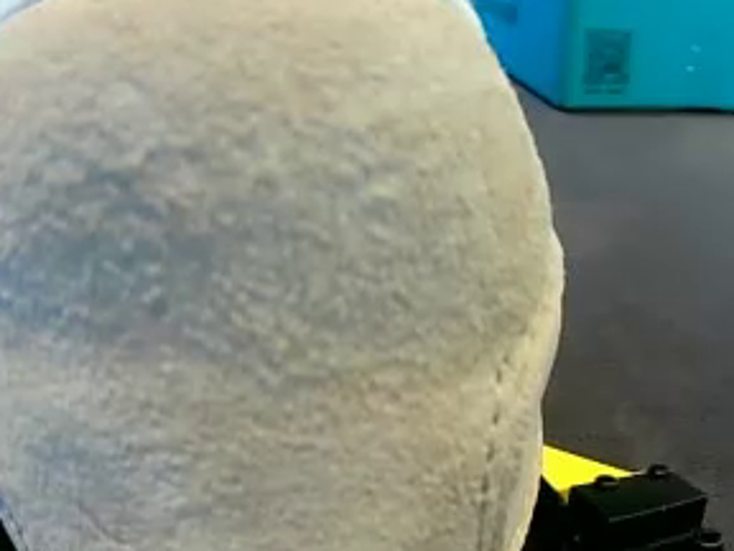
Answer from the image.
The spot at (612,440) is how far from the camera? It's 13.5 cm away.
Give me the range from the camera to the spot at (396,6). Around 4.7 cm.
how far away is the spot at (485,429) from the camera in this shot I'd estimate 5.5 cm.
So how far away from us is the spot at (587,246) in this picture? 21.6 cm or so.
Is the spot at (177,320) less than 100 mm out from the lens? yes
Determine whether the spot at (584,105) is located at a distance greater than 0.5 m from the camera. no
